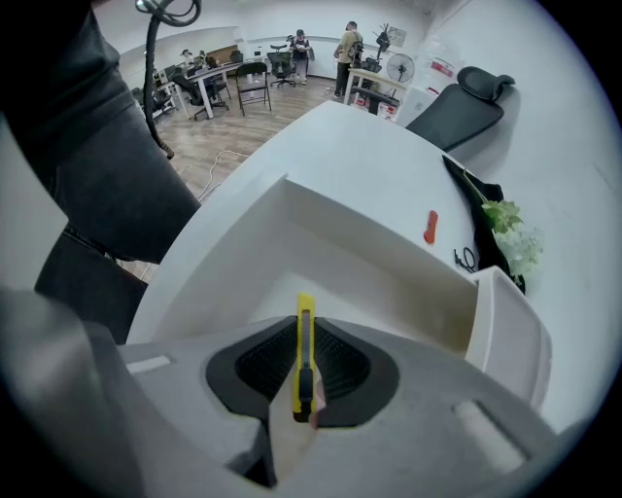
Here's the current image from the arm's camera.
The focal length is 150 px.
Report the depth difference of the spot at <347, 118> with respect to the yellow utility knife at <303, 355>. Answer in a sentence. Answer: Relative to the camera, the spot at <347, 118> is deeper than the yellow utility knife at <303, 355> by 17.4 cm.
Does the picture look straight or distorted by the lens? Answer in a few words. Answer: Distorted, with a fisheye look
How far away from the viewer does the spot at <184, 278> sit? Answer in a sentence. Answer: The spot at <184, 278> sits 11.8 cm from the camera.
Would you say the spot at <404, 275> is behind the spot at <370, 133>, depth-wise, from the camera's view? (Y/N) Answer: N.
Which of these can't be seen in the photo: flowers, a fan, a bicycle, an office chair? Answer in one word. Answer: Bicycle
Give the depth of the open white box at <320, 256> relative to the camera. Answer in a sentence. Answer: Relative to the camera, the open white box at <320, 256> sits at a depth of 18.4 cm.
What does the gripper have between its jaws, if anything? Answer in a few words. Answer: A yellow utility knife
